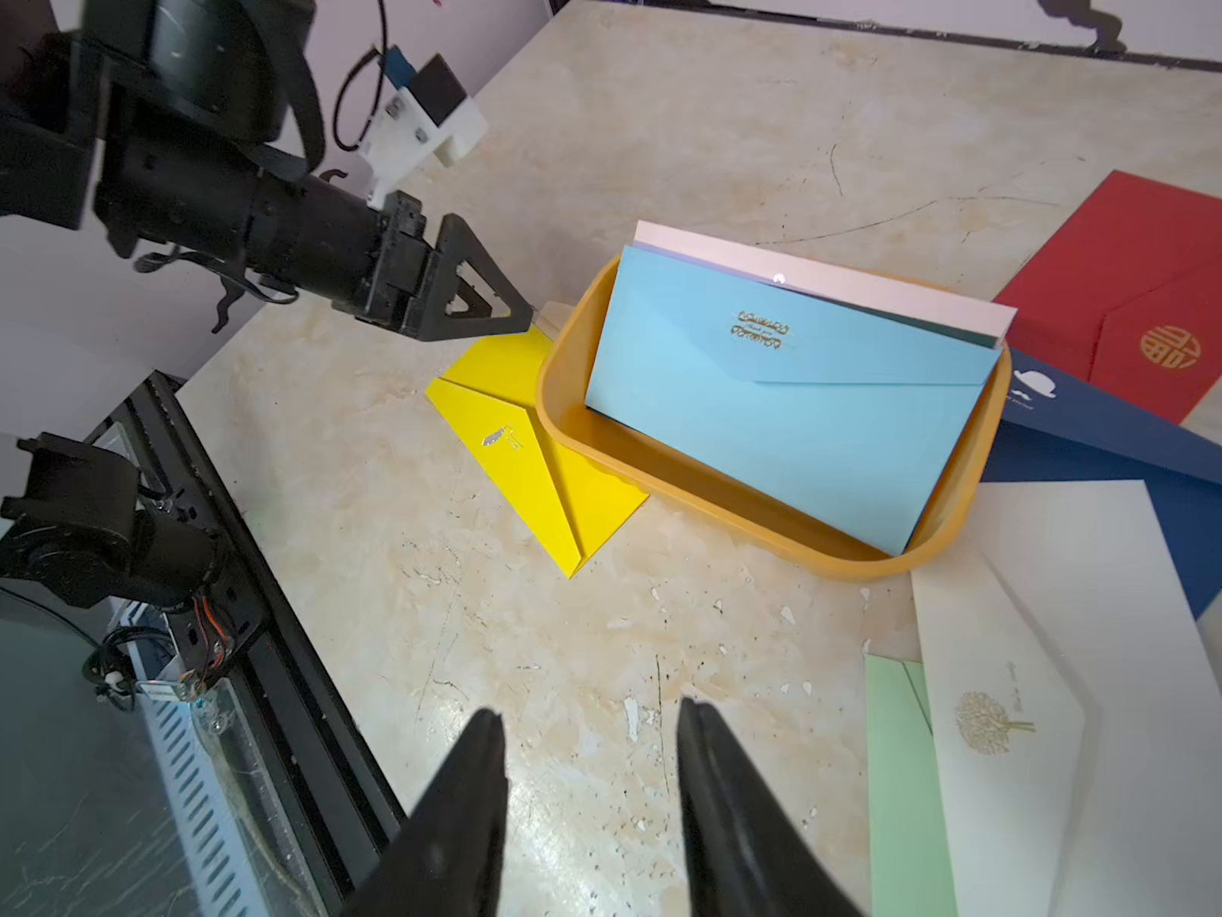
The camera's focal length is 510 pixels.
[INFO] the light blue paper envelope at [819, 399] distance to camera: 292 millimeters
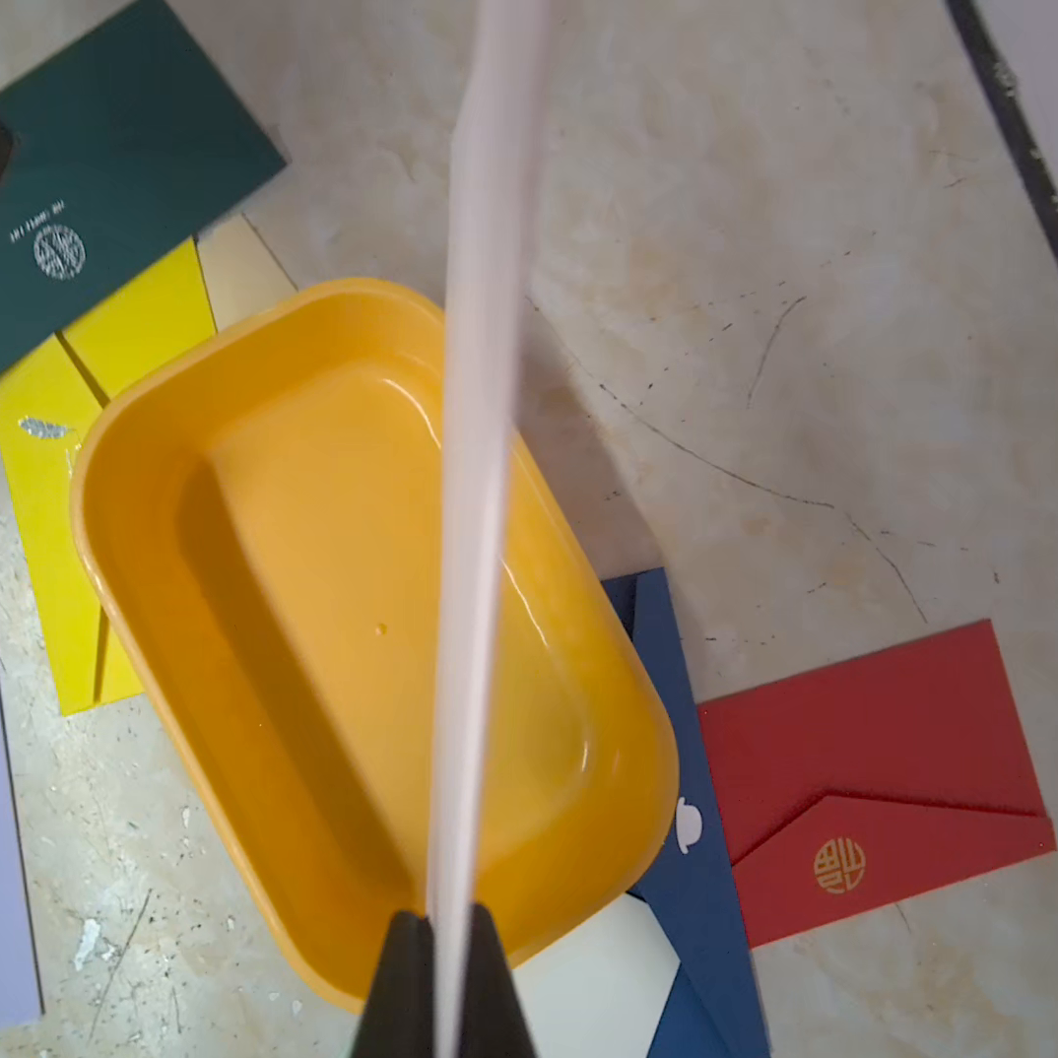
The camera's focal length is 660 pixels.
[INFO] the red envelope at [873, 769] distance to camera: 325 millimeters
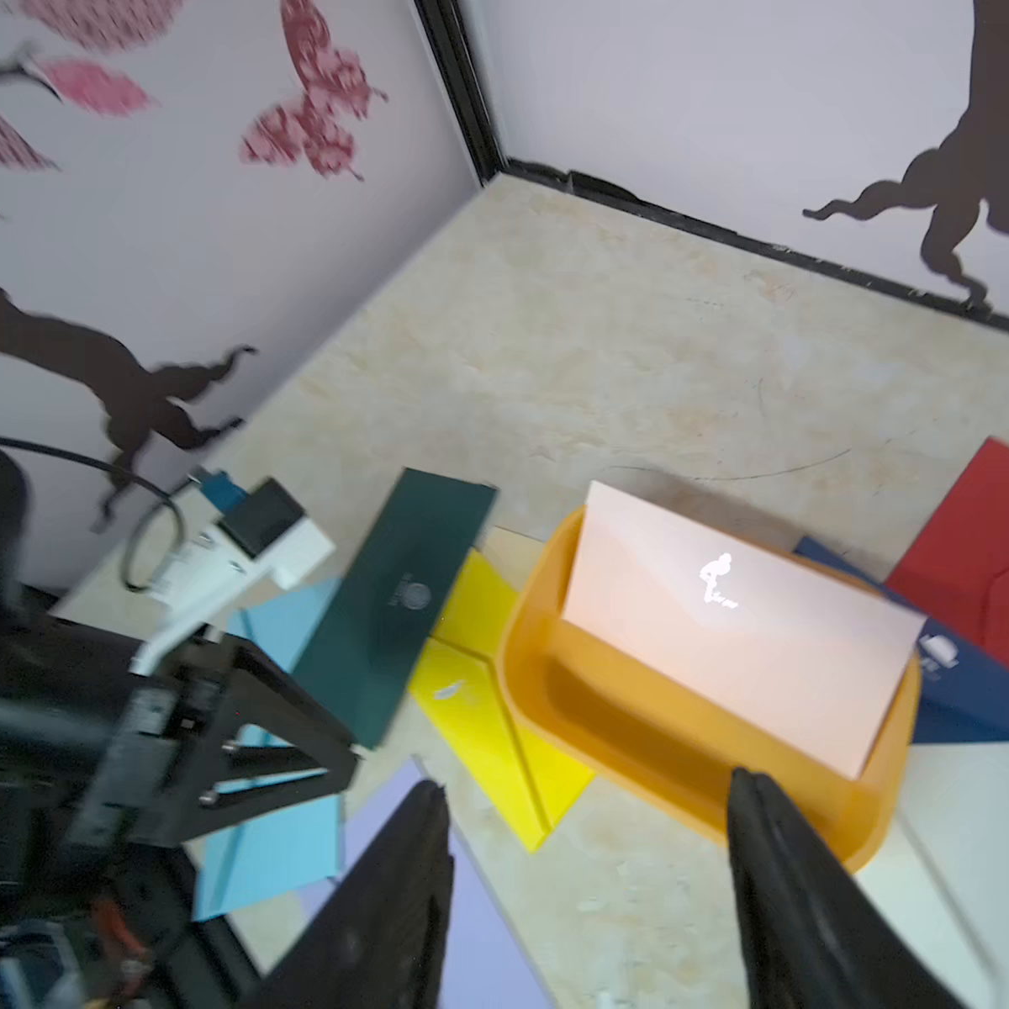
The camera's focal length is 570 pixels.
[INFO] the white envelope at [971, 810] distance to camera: 341 millimeters
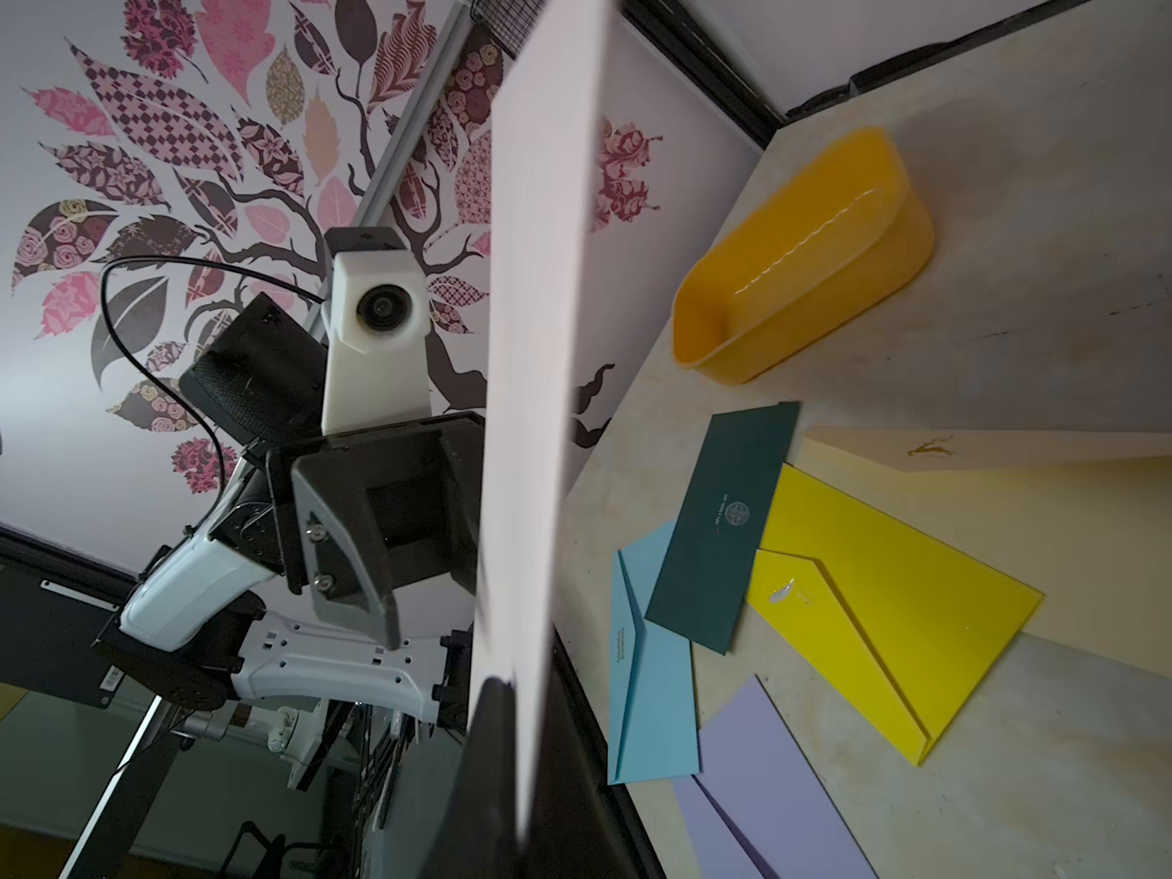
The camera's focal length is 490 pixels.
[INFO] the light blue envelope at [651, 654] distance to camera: 475 millimeters
